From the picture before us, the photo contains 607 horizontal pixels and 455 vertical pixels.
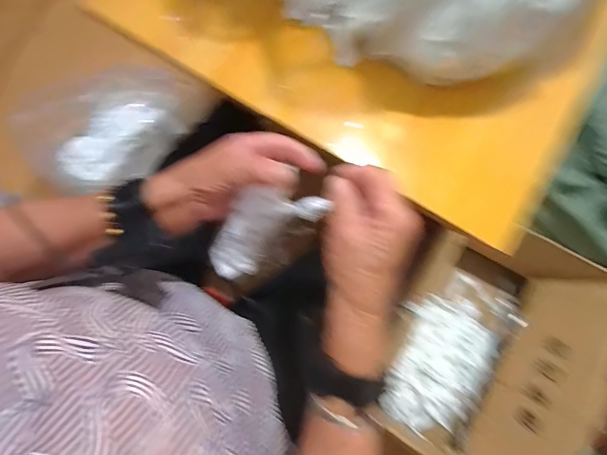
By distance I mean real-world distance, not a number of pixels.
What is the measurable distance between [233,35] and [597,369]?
80.5 centimetres

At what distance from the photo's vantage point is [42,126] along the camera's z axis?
741 millimetres

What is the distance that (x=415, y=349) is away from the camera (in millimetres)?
781

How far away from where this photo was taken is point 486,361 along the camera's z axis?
80.8 cm

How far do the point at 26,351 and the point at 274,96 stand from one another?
349 mm

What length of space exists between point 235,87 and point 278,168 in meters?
0.182

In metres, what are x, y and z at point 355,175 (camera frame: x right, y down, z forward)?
(0.041, -0.043, 0.292)

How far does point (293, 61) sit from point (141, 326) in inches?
13.58

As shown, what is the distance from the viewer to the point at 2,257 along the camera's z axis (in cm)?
27.0

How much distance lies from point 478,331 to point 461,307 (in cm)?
6.1

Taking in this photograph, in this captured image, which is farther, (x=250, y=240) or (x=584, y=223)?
(x=584, y=223)

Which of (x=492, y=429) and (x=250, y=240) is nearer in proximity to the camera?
(x=250, y=240)

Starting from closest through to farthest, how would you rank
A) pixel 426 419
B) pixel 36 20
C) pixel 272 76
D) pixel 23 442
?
pixel 23 442 → pixel 272 76 → pixel 426 419 → pixel 36 20

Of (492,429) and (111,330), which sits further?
(492,429)

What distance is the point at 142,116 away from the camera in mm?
766

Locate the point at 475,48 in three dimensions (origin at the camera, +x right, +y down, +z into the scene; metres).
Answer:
(0.168, -0.177, 0.362)

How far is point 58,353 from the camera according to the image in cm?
21.5

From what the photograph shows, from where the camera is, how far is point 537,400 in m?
0.681

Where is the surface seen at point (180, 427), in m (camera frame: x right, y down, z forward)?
(-0.086, 0.137, 0.229)

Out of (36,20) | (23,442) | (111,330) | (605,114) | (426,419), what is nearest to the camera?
(23,442)

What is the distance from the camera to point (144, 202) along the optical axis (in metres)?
0.291

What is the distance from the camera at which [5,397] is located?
0.177 meters

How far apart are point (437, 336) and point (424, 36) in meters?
0.617
